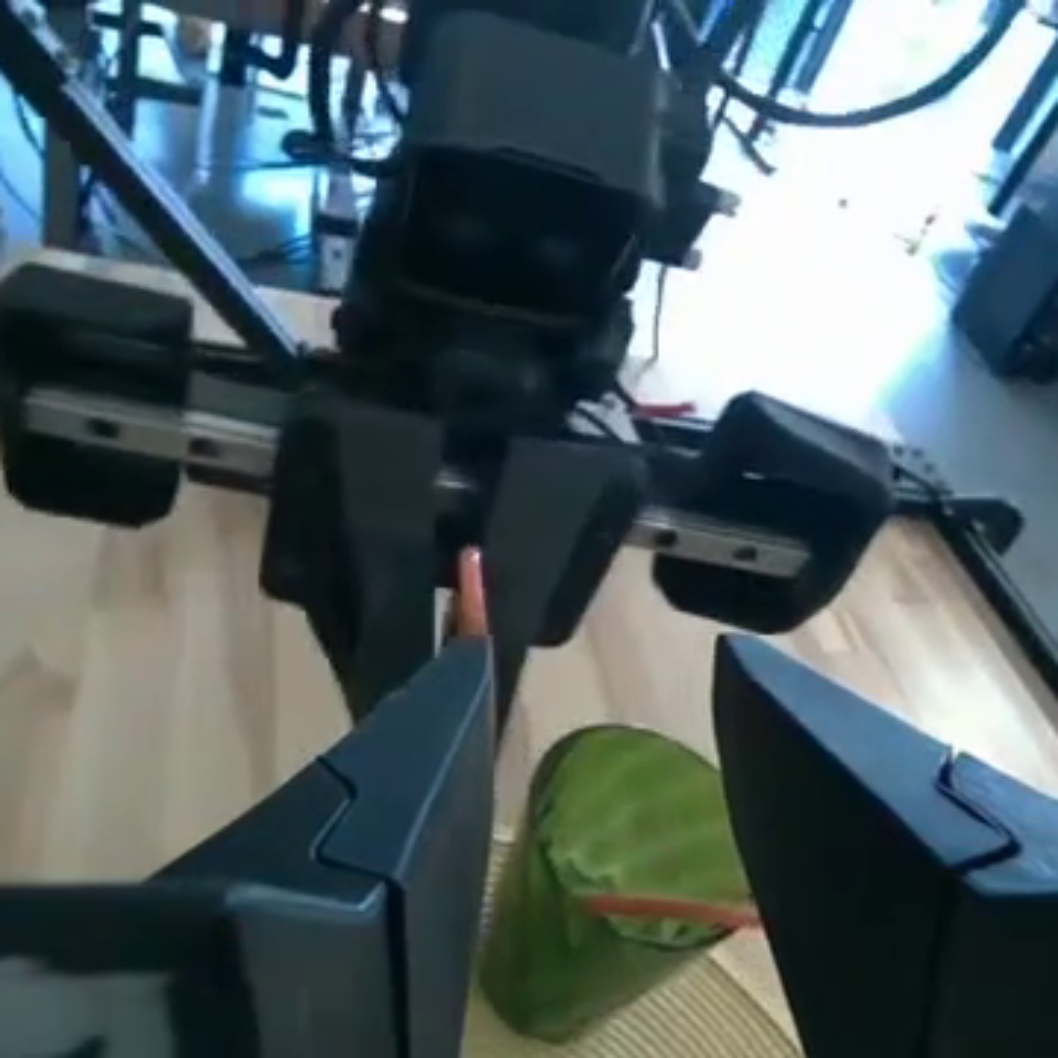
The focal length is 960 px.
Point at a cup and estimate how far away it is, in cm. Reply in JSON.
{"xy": [603, 812], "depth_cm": 37.0}
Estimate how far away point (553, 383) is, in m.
0.19
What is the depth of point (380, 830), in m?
0.06
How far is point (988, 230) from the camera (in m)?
4.00
